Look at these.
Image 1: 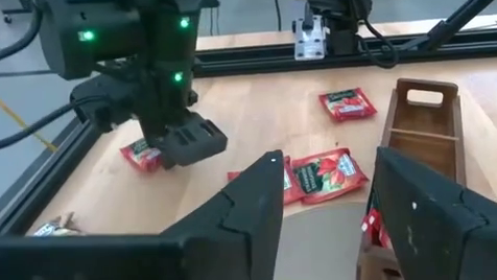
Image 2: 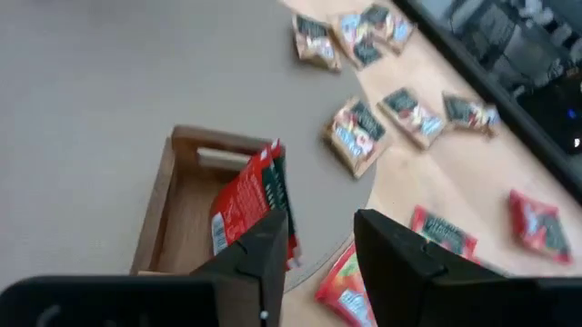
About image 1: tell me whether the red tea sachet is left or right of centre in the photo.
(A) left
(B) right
(A) left

